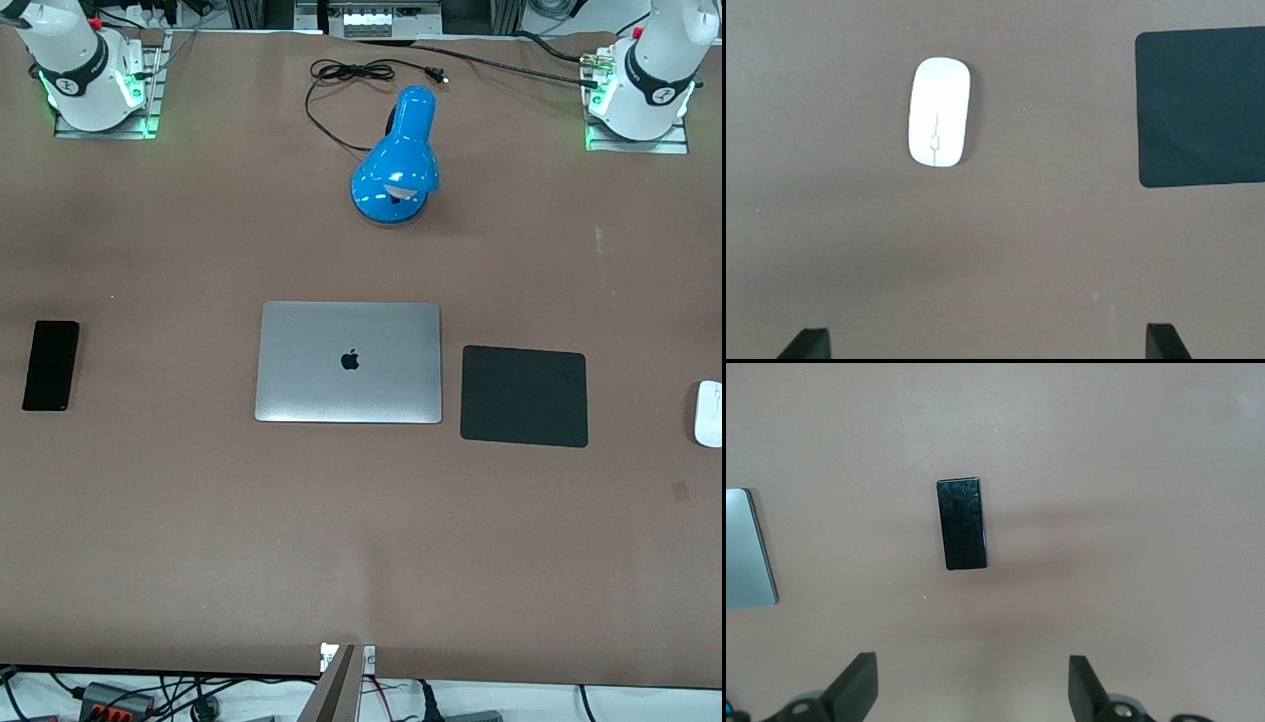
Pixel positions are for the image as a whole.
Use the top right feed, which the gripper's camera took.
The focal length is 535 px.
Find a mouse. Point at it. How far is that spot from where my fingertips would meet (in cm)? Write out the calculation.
Where the fingertips would meet: pixel (990, 335), depth: about 16.4 cm
Mouse: pixel (939, 111), depth: about 55.2 cm
Forward = object depth - fingertip depth = 55.2 - 16.4 = 38.8 cm
Right of the fingertips: about -7.7 cm
Down from the fingertips: about -8.5 cm
Distance = sqrt(forward^2 + right^2 + down^2) = sqrt(38.8^2 + (-7.7)^2 + (-8.5)^2) = 40.5 cm
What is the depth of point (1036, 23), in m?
0.544
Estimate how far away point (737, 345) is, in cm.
59.8
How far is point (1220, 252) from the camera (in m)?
0.576
